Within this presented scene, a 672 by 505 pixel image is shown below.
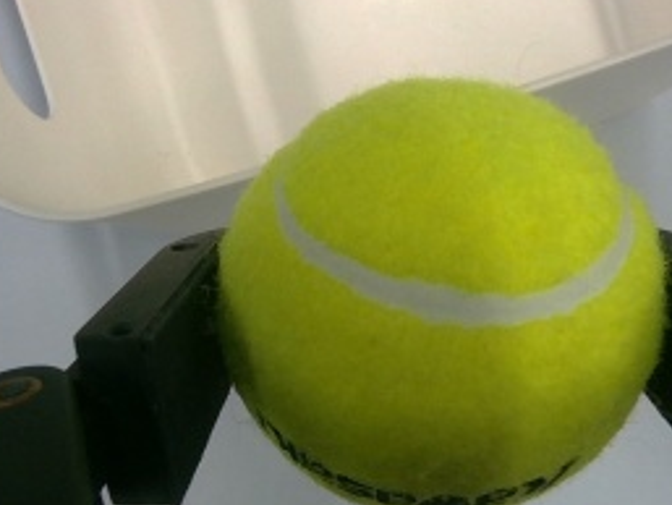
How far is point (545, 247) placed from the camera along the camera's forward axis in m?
0.068

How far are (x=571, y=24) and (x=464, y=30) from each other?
0.168 feet

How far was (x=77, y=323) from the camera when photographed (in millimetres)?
287

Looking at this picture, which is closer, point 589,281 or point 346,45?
point 589,281

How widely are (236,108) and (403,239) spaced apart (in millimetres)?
222

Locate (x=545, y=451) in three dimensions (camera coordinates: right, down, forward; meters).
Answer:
(0.026, 0.025, 0.068)

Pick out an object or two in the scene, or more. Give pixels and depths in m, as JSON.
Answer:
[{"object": "tennis ball", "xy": [443, 299], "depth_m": 0.066}]

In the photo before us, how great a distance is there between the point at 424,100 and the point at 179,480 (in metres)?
0.064

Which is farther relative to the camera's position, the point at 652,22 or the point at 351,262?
the point at 652,22

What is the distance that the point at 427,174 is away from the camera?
7.2 cm

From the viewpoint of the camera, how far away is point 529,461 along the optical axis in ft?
0.222

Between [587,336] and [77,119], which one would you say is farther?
[77,119]

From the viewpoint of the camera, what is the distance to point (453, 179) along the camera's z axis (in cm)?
7.1

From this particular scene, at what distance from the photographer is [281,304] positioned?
7.6cm

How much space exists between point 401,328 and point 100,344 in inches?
1.46

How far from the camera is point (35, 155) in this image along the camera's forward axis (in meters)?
0.177

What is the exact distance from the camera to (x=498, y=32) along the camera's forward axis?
26.7 centimetres

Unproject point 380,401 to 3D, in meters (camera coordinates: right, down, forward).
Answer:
(0.005, 0.018, 0.068)
